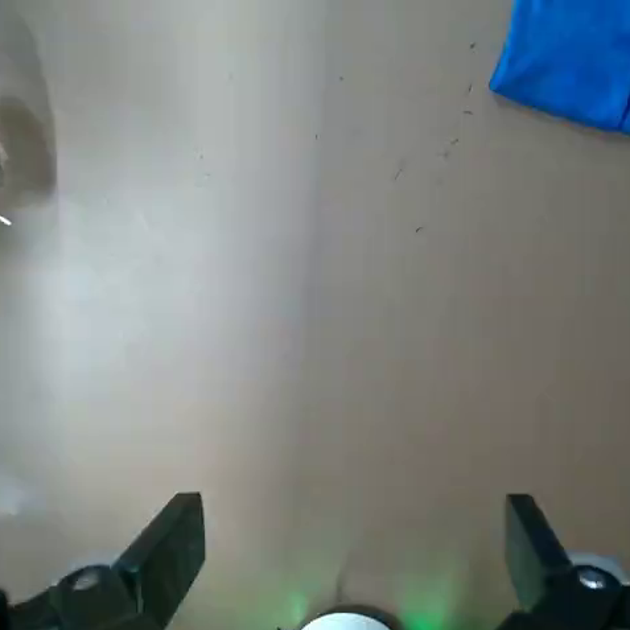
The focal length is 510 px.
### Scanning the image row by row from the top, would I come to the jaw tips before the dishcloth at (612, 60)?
No.

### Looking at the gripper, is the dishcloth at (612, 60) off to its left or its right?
It's right for the dishcloth at (612, 60).

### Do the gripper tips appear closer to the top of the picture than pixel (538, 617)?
Yes.

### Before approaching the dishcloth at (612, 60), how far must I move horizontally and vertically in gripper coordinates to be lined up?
It's 20.3 centimetres to the right and 24.5 centimetres up.

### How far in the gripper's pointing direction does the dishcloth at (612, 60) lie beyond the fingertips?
31.5 centimetres.

